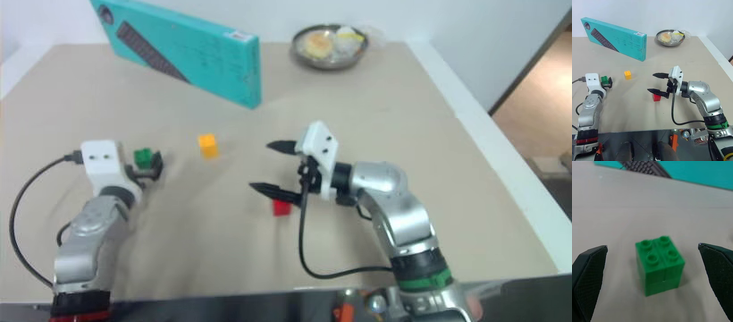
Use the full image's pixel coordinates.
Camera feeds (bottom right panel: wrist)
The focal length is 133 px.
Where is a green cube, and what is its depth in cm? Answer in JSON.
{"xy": [660, 264], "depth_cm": 10.1}
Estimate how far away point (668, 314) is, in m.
0.103
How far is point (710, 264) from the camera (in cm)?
8.6
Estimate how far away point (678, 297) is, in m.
0.115
